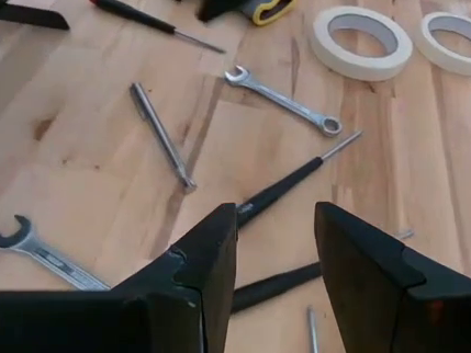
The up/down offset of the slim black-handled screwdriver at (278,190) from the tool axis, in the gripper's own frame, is 6cm down.
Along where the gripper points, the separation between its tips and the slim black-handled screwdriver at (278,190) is 16cm.
